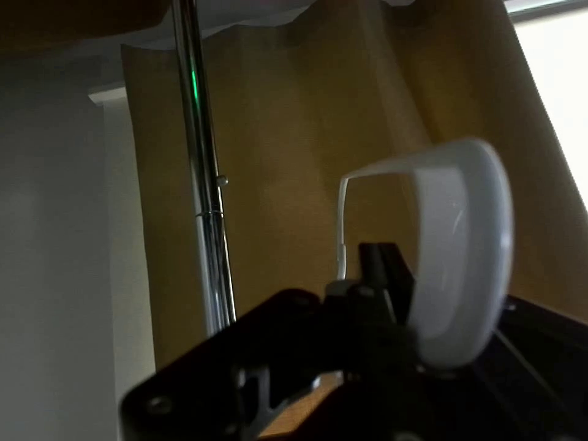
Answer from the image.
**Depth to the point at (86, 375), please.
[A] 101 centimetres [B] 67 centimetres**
[A]

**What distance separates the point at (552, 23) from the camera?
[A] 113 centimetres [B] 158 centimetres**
[A]

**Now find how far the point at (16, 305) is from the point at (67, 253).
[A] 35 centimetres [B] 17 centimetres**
[B]

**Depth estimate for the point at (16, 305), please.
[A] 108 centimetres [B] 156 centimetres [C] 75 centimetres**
[A]

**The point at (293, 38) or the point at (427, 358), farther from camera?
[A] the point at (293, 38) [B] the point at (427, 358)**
[A]

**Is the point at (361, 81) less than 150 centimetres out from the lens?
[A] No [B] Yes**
[B]

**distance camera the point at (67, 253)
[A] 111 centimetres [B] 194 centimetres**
[A]

